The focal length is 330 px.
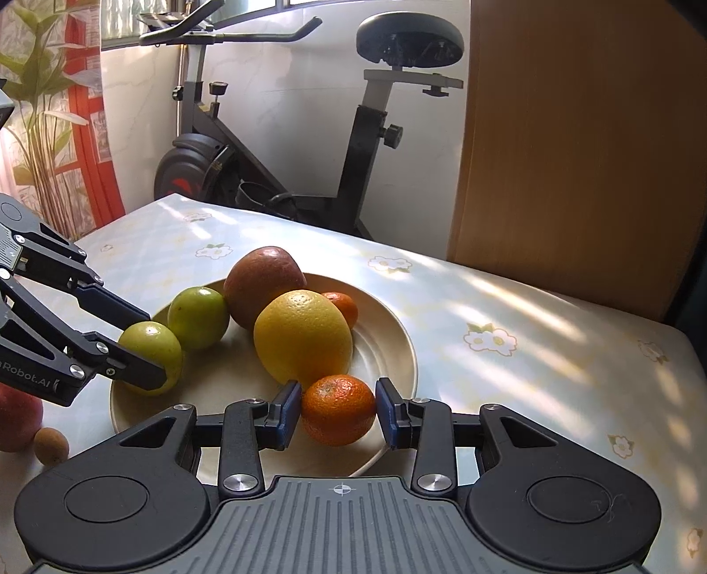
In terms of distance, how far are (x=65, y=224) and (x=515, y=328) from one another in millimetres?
948

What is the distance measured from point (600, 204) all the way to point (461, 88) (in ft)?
1.313

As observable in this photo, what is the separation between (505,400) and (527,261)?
211mm

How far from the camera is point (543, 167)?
0.270m

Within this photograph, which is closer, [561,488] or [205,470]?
[561,488]

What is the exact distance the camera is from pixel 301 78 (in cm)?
87.7

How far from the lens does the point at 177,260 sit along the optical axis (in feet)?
1.149

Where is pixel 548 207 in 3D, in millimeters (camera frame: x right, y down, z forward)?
(224, -110, 290)

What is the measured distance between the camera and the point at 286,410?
0.106 m

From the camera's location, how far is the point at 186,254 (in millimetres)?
360

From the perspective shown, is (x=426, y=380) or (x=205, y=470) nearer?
(x=205, y=470)

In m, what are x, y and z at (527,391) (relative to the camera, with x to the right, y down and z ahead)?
(0.133, 0.058, 0.200)

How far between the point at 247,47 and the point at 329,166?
56.5cm

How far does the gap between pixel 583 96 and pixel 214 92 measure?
2.879 ft

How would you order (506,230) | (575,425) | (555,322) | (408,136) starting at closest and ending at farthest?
(575,425) → (555,322) → (506,230) → (408,136)

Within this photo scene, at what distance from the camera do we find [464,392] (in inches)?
8.04

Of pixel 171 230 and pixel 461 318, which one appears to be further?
pixel 171 230

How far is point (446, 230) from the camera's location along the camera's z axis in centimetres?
96.1

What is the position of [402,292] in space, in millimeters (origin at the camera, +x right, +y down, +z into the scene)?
(58, -15, 297)

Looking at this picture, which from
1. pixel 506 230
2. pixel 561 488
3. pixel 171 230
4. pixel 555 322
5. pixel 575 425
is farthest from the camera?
pixel 171 230

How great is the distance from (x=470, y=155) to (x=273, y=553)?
1.204ft

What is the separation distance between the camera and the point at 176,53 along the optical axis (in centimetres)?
92.6

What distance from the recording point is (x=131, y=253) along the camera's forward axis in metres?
0.373
